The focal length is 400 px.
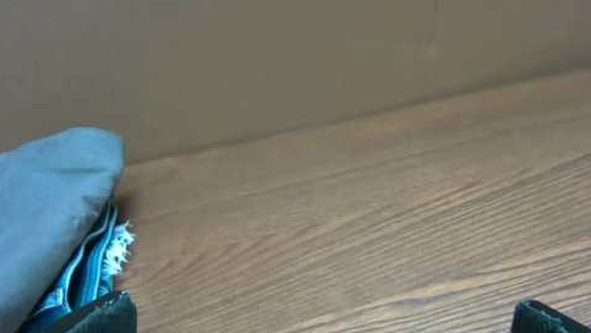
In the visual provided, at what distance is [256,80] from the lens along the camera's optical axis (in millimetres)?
582

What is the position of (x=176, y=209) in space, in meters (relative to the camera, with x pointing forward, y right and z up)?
(0.477, -0.138, -0.051)

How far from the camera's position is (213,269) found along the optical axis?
37.4 centimetres

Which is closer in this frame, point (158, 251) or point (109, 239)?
point (109, 239)

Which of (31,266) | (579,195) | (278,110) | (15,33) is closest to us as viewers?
(31,266)

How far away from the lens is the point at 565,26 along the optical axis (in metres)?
0.649

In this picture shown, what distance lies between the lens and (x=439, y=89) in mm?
655

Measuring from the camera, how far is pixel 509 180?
0.422 meters

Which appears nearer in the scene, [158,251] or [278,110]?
[158,251]

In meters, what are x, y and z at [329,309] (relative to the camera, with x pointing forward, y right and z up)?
(0.309, 0.027, -0.112)

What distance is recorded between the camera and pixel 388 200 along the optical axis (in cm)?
42.6

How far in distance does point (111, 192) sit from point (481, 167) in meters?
0.402

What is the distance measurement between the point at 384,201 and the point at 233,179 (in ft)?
0.667

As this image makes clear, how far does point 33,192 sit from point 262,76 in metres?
0.316

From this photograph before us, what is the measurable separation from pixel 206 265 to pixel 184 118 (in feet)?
0.903

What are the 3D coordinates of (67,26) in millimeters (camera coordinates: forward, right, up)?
(503, -274, 169)

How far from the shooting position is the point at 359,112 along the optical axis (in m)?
0.643

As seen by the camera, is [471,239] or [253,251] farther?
[253,251]

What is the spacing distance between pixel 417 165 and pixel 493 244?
157 mm

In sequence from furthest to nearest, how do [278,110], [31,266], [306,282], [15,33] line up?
[278,110] > [15,33] > [306,282] > [31,266]

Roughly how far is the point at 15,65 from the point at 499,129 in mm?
630

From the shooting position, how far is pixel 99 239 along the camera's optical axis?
0.380 metres

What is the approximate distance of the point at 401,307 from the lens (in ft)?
0.979
